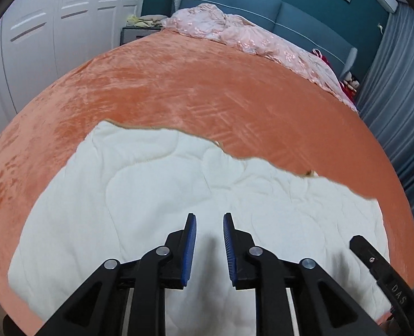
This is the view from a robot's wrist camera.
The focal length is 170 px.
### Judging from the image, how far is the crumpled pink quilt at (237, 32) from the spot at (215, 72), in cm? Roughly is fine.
Approximately 80 centimetres.

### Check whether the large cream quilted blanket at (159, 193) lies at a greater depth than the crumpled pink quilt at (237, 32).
no

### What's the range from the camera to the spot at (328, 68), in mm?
Around 1032 millimetres.

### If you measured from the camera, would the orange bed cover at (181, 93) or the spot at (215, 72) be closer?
It's the orange bed cover at (181, 93).

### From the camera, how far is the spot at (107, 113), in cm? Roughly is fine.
The depth is 28 centimetres.

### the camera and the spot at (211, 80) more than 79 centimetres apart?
no

